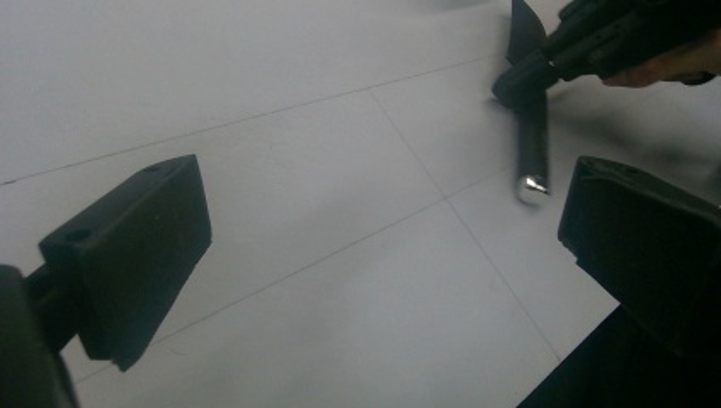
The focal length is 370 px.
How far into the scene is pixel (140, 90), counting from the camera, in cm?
19.9 cm from the camera.

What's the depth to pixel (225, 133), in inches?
Roughly 8.0 in.

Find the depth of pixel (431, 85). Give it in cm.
Depth: 27.1 cm.

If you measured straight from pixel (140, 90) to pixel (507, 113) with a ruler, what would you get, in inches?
Around 9.7 in.

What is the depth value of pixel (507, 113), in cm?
Maybe 28.2 cm.

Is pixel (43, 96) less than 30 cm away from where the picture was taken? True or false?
True

